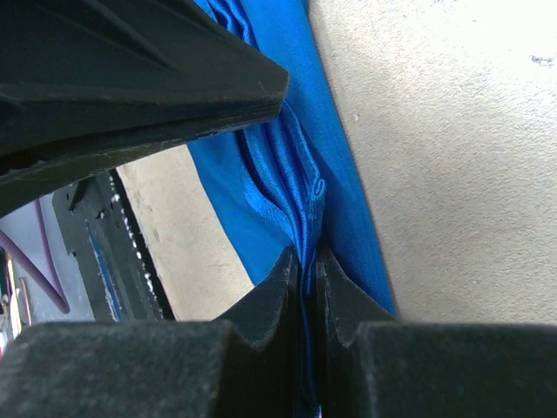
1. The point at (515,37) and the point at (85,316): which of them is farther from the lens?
The point at (85,316).
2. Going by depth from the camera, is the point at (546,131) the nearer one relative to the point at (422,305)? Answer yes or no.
Yes.
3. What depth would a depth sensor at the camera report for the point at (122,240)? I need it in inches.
Roughly 11.7 in.
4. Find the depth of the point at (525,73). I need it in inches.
Roughly 3.8 in.
